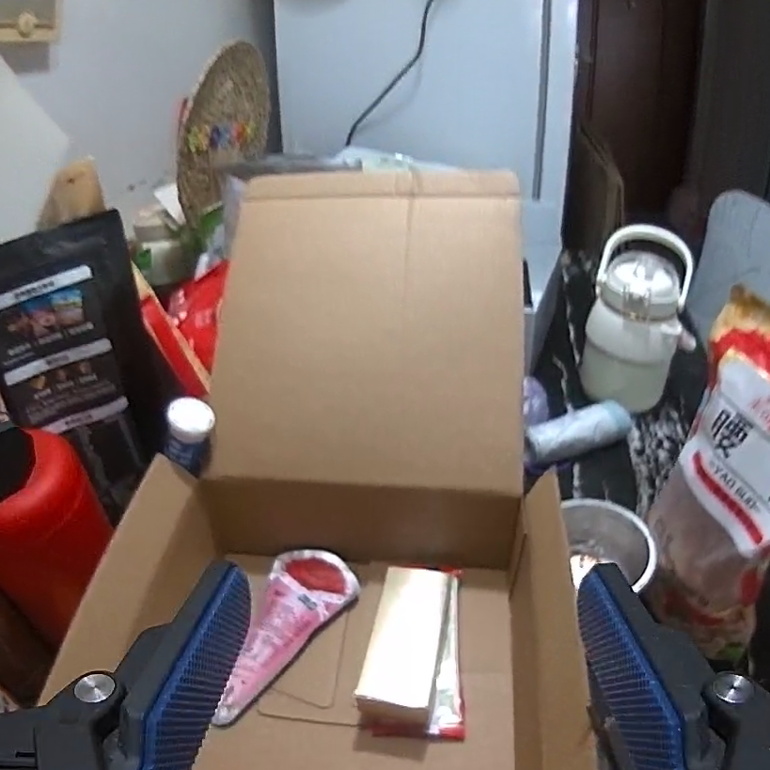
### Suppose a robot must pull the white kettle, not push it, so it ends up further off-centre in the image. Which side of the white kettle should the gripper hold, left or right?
right

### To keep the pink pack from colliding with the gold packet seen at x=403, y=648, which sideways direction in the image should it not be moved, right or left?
right

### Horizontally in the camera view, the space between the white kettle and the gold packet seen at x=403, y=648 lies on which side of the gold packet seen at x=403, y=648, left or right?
right

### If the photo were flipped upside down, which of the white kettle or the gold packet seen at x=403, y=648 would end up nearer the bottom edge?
the white kettle

